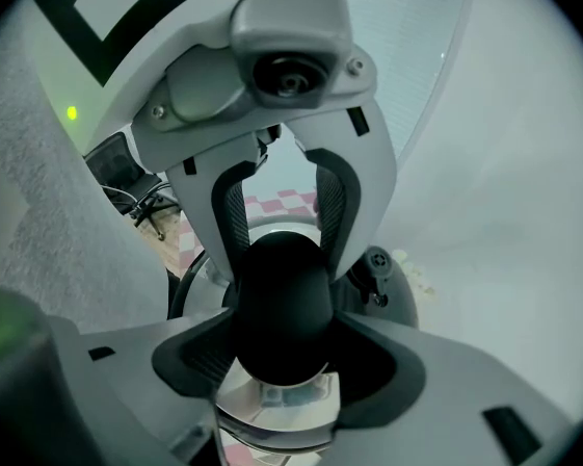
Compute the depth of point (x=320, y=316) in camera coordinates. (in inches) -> 3.0
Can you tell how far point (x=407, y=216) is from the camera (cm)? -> 60.9
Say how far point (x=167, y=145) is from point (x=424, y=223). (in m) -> 0.839
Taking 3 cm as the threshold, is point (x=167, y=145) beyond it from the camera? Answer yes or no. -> Yes.
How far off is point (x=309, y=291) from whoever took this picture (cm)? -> 8.5
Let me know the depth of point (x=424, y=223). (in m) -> 0.586
